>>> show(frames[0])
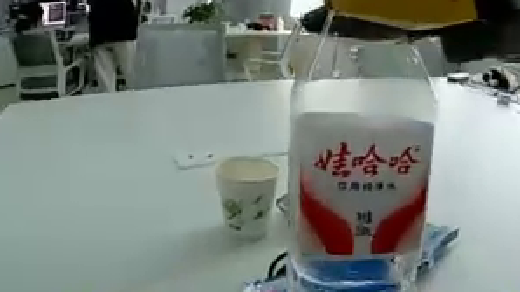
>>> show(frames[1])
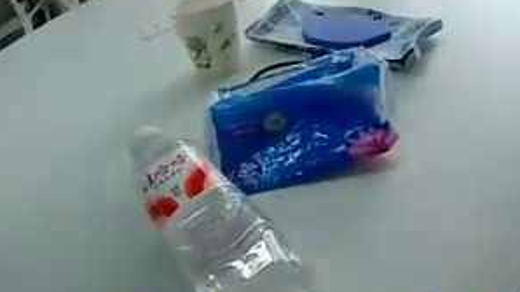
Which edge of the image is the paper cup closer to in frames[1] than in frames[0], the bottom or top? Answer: top
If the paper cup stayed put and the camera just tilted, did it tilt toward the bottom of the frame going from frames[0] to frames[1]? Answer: yes
